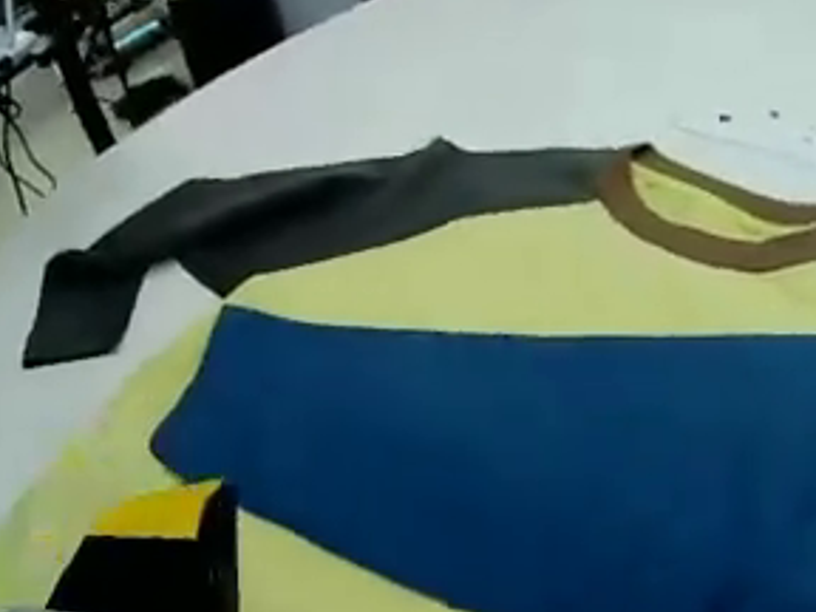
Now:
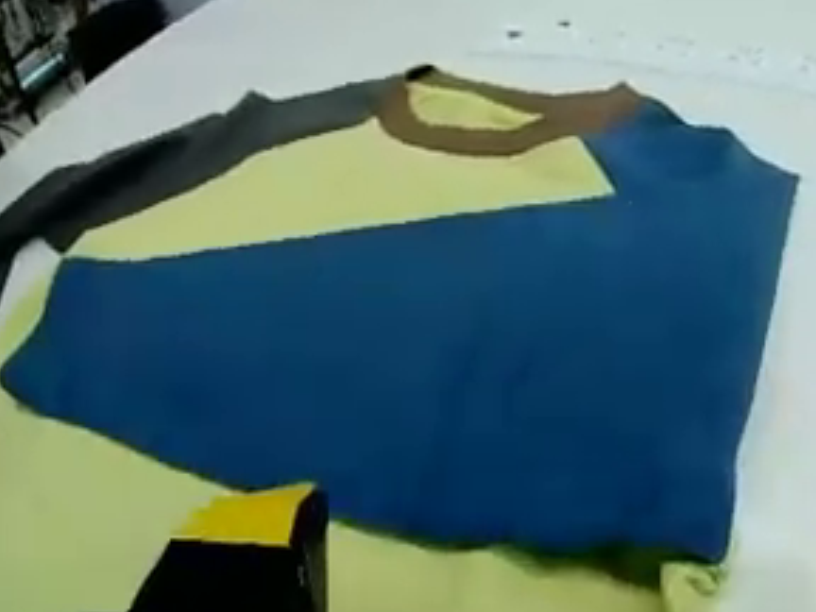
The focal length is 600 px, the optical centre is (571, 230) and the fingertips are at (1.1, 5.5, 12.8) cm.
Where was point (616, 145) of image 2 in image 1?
out of view
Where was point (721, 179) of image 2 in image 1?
out of view
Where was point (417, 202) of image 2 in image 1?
[662, 313]
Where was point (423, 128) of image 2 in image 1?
[657, 223]
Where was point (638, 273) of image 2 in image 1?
out of view
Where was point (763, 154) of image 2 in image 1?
out of view
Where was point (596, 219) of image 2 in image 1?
out of view
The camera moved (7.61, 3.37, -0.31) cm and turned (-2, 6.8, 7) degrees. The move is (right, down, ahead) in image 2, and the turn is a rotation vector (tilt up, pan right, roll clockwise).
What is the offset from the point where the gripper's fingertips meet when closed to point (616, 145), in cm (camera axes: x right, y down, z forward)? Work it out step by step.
In image 1: out of view, so can't triangulate
Depth ≈ 25.6 cm
Right of the camera = (x - centre x) × depth / focal length = (616 - 571) × 25.6 / 600 = 1.9 cm
Down from the camera = (y - centre y) × depth / focal length = (145 - 230) × 25.6 / 600 = -3.6 cm
Offset = (right, down, depth) - fingertips = (1.9, -3.6, 25.6) - (1.1, 5.5, 12.8) = (0.8, -9.1, 12.8) cm
Would closing now pinch that exact spot? no
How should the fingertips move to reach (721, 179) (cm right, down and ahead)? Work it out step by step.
In image 1: out of view, so can't triangulate
Depth ≈ 23.2 cm
Right of the camera = (x - centre x) × depth / focal length = (721 - 571) × 23.2 / 600 = 5.8 cm
Down from the camera = (y - centre y) × depth / focal length = (179 - 230) × 23.2 / 600 = -2.0 cm
Offset = (right, down, depth) - fingertips = (5.8, -2.0, 23.2) - (1.1, 5.5, 12.8) = (4.7, -7.5, 10.4) cm
Would closing now pinch that exact spot? no
